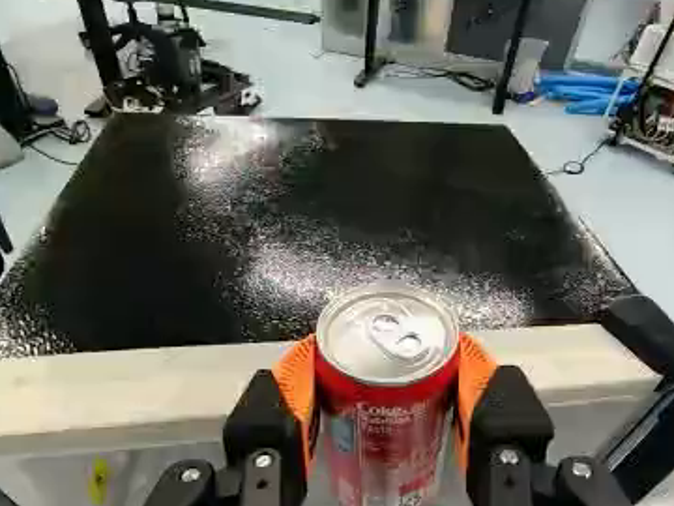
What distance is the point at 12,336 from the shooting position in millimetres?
280

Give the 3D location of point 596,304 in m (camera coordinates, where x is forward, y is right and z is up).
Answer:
(0.320, 0.198, -0.039)

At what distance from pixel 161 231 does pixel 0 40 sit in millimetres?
3596

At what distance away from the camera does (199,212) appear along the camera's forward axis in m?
0.384

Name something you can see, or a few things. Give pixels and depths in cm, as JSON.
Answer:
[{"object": "red soda can", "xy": [388, 398], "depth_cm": 15.1}]

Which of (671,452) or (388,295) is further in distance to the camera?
(671,452)

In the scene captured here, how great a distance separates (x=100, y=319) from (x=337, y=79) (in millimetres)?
2914

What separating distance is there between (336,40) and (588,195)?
220.0 cm

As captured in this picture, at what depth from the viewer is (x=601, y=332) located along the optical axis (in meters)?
0.298

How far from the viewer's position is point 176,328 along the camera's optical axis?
0.950 feet

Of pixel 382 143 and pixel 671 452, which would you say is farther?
pixel 382 143

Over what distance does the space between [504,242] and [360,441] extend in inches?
10.31

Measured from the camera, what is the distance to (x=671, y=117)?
2.208 m

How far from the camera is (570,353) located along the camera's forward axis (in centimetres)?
28.2

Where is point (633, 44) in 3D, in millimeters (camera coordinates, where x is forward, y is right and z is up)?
(2252, 1573, 1111)

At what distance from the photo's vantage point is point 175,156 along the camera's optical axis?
1.487ft

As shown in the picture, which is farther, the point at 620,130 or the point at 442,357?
the point at 620,130

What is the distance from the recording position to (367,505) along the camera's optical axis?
18.8 cm
